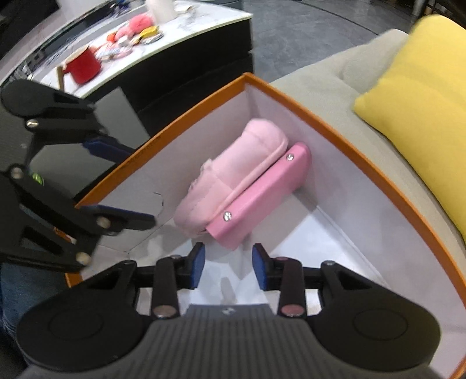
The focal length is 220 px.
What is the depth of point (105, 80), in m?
0.436
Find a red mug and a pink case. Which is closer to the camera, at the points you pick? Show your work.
Red mug: pixel (83, 65), depth ~ 39.0 cm
Pink case: pixel (285, 177), depth ~ 16.3 cm
Depths: 16.3 < 39.0
Closer to the camera: pink case
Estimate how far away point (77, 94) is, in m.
0.426
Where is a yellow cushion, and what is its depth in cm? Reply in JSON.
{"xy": [390, 107], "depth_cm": 21.7}
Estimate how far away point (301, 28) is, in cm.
123.6
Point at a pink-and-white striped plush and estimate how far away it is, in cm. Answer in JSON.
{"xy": [224, 177], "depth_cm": 15.6}
